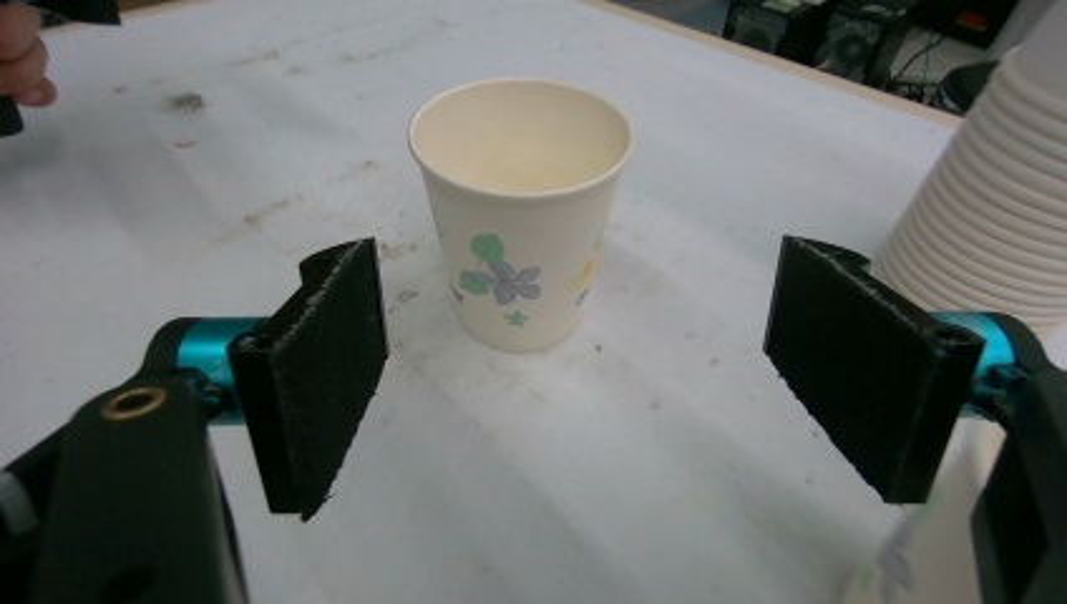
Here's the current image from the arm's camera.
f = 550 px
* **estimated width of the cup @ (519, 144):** 0.059 metres
